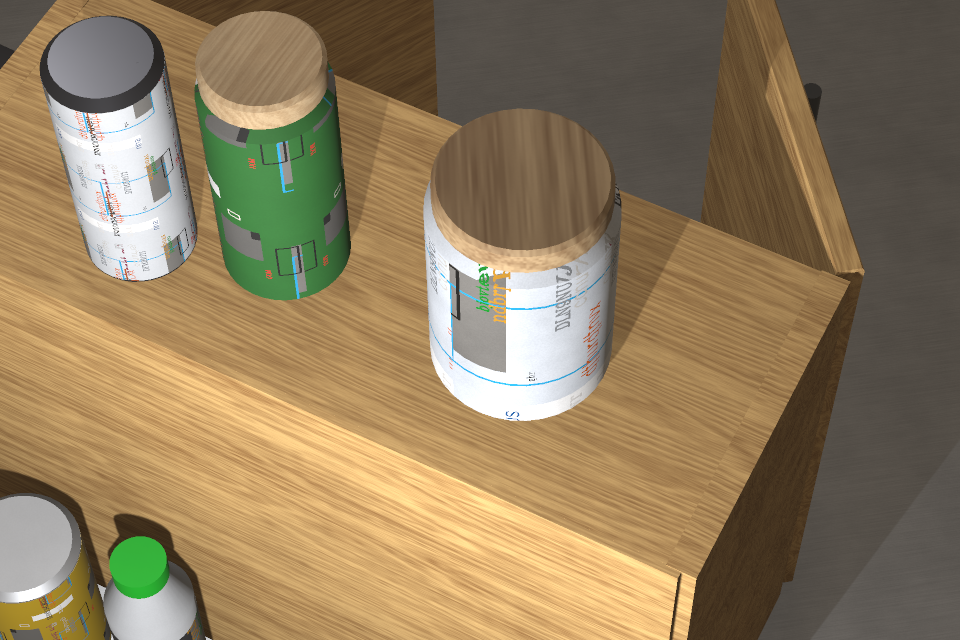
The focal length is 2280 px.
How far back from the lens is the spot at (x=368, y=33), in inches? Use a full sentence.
The distance from the camera to the spot at (x=368, y=33) is 52.8 inches.
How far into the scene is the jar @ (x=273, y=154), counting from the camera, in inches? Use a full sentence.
From where the picture was taken, the jar @ (x=273, y=154) is about 37.7 inches away.
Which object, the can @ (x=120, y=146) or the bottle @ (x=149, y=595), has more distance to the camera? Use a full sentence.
Of the can @ (x=120, y=146) and the bottle @ (x=149, y=595), the one farther from the camera is the bottle.
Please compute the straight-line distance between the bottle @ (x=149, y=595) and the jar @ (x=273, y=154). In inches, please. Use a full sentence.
The bottle @ (x=149, y=595) and the jar @ (x=273, y=154) sit about 12.9 inches from each other.
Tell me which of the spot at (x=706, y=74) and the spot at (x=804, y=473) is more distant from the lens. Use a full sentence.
Of the pair the spot at (x=706, y=74) and the spot at (x=804, y=473), the one farther out is the spot at (x=706, y=74).
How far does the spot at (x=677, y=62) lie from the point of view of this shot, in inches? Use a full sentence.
The distance from the camera to the spot at (x=677, y=62) comes out to 61.1 inches.
